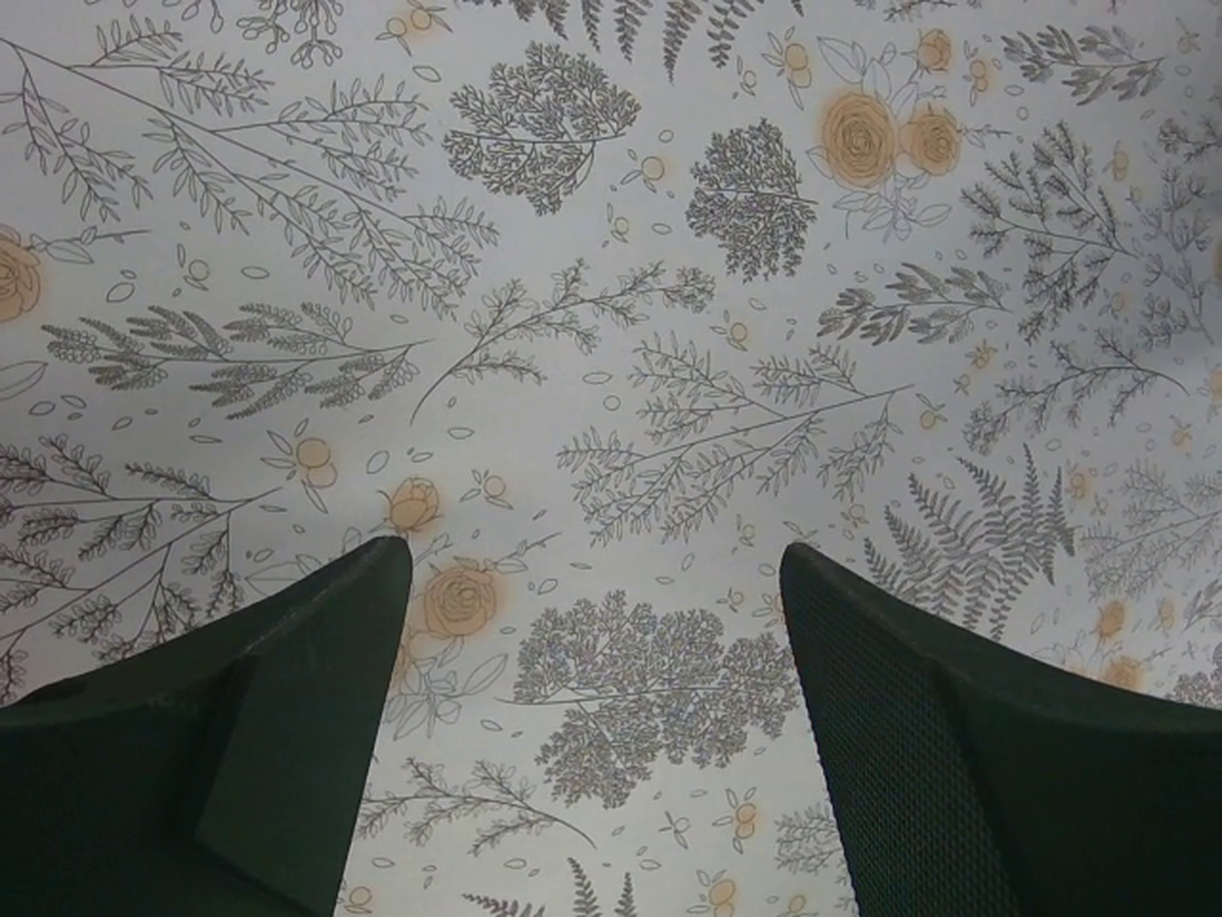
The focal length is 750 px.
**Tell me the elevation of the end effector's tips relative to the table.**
13.1 cm.

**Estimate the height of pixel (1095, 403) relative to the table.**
0.0 cm.

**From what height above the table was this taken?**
26.9 cm.

